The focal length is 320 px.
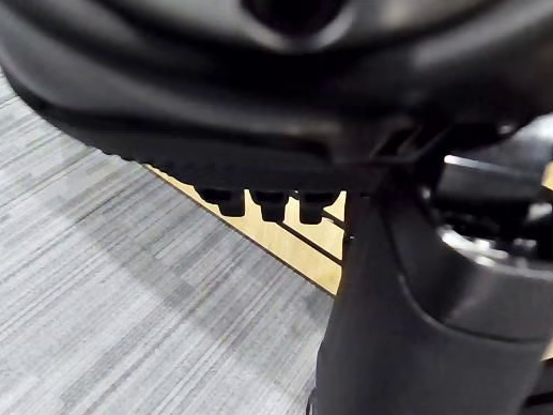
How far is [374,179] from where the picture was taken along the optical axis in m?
0.06

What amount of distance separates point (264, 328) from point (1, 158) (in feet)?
2.61

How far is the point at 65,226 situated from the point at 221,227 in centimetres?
34.3

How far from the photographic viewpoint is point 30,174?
84.1cm

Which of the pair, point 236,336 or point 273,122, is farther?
point 236,336

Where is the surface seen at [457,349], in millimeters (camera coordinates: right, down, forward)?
(28, 22, 47)

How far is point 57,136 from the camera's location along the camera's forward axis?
92.3cm

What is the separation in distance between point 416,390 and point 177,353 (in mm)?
628

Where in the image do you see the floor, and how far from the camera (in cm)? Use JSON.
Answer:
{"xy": [68, 290], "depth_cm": 66.0}

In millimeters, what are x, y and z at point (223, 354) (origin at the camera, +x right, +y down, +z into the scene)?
(-103, 281, 595)

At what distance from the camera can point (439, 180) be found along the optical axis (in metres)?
0.05

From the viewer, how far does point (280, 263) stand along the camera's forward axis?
0.72 metres

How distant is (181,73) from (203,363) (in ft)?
2.08

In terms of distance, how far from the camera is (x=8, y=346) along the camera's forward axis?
23.11 inches

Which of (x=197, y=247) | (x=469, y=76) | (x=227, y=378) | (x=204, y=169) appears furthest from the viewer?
(x=197, y=247)

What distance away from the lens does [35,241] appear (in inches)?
28.58

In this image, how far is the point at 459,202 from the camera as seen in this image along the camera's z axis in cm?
5.2

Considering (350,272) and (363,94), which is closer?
(363,94)
